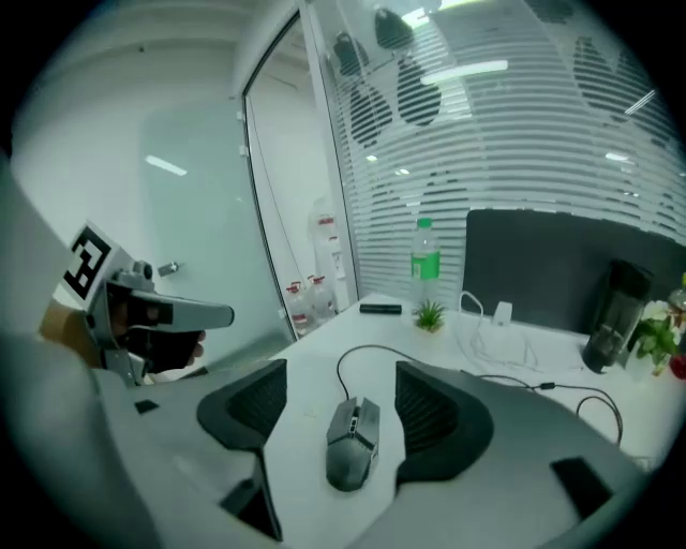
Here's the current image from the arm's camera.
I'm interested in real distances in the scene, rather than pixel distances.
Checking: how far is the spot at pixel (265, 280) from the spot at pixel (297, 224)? 0.67 m
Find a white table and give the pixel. (472, 349)
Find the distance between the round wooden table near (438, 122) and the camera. not in view
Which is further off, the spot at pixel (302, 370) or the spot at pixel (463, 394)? the spot at pixel (302, 370)
